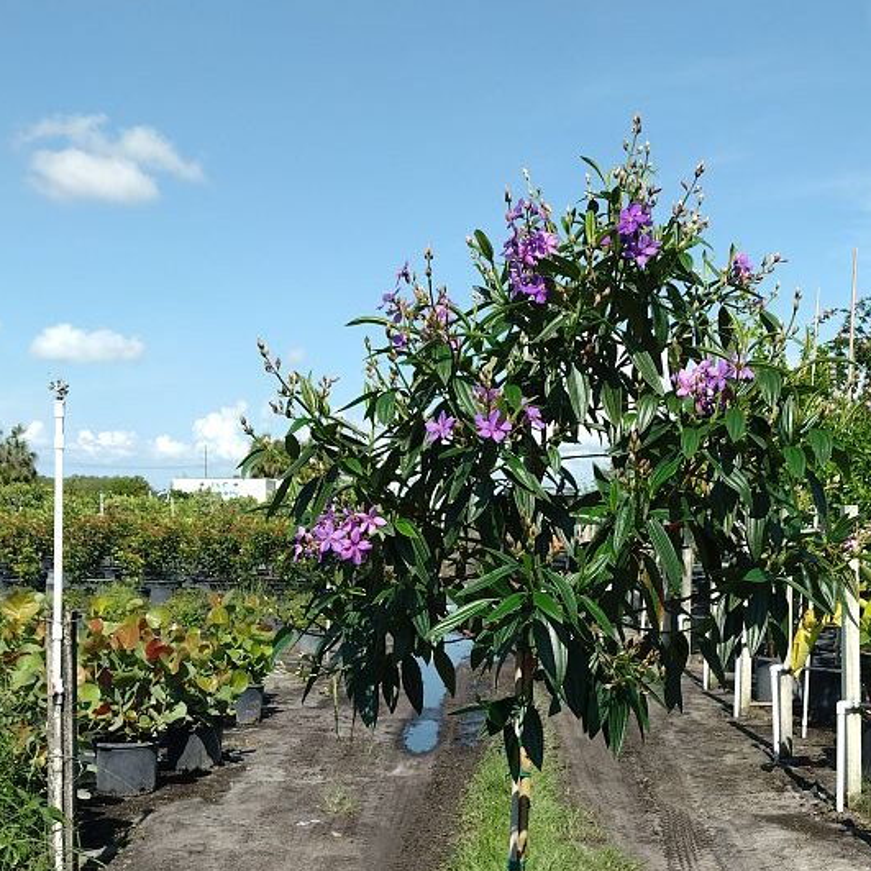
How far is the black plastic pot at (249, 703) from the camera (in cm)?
1216.4
